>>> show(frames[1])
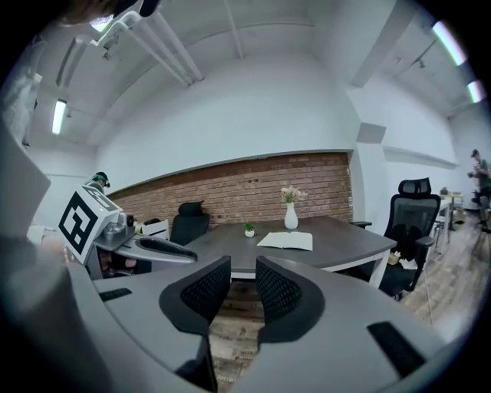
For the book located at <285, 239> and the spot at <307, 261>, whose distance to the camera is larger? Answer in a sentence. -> Between the book located at <285, 239> and the spot at <307, 261>, the more distant from the lens is the book located at <285, 239>.
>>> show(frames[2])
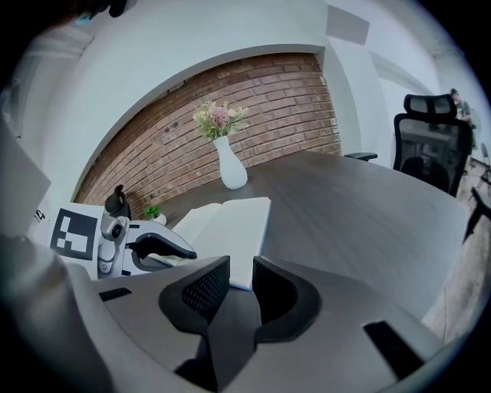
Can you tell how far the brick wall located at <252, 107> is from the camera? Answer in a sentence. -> From the lens, the brick wall located at <252, 107> is about 0.599 m away.
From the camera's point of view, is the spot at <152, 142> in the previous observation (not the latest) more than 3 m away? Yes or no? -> No
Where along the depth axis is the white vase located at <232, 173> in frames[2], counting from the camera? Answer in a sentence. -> The white vase located at <232, 173> in frames[2] has a depth from the camera of 0.436 m.
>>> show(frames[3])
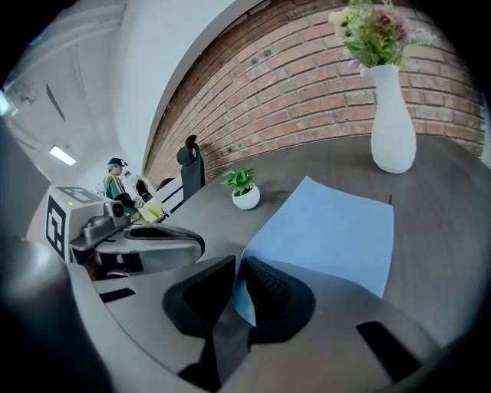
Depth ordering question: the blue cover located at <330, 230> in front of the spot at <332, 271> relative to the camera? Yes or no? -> No
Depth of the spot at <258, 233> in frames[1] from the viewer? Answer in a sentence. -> Seen from the camera, the spot at <258, 233> in frames[1] lies at a depth of 0.850 m.
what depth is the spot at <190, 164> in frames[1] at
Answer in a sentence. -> The scene depth at the spot at <190, 164> in frames[1] is 1.232 m.
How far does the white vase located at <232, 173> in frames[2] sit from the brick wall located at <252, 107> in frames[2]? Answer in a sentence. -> Between the brick wall located at <252, 107> in frames[2] and the white vase located at <232, 173> in frames[2], the distance is 0.508 m.
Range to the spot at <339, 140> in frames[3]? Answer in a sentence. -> From the lens, the spot at <339, 140> in frames[3] is about 0.350 m away.
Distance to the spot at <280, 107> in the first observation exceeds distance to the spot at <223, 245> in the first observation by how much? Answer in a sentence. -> From the viewpoint, the spot at <280, 107> in the first observation is farther than the spot at <223, 245> in the first observation by approximately 0.317 m.
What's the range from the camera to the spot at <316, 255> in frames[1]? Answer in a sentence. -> From the lens, the spot at <316, 255> in frames[1] is about 0.429 m away.
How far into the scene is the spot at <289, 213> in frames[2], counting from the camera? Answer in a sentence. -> The camera is separated from the spot at <289, 213> in frames[2] by 0.226 m.
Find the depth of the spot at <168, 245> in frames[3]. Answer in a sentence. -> The camera is separated from the spot at <168, 245> in frames[3] by 0.093 m.
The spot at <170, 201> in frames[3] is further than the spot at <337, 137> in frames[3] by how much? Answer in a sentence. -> The difference in camera distance, the spot at <170, 201> in frames[3] minus the spot at <337, 137> in frames[3], is 0.697 m.
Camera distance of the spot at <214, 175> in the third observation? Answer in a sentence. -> The picture puts the spot at <214, 175> in the third observation at a depth of 1.031 m.
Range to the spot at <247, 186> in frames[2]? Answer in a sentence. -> The camera is separated from the spot at <247, 186> in frames[2] by 0.448 m.
